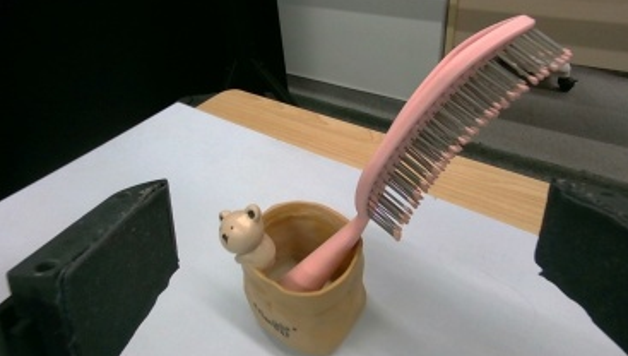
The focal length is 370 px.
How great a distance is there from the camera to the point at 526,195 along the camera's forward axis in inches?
14.32

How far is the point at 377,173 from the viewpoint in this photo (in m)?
0.166

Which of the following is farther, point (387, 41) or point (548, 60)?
point (387, 41)

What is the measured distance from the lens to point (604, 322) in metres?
0.076

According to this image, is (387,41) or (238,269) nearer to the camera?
(238,269)

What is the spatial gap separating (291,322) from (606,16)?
1.280m

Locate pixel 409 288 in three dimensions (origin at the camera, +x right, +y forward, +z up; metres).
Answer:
(0.073, 0.281, -0.083)

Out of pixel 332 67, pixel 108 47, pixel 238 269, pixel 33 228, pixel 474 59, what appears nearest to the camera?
pixel 474 59

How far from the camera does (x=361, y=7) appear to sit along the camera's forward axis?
1.364m

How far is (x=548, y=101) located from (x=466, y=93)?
174.6 cm

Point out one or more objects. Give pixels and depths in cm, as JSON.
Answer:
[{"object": "pot", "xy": [307, 322], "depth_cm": 21.6}]

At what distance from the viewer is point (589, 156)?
4.271ft

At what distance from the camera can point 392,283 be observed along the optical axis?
0.286 m

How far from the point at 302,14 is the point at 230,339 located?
1.486m

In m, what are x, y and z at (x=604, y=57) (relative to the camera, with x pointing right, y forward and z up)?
(0.869, 1.076, 0.360)

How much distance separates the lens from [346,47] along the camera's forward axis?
58.90 inches

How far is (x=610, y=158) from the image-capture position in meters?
1.286

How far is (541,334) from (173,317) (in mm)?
260
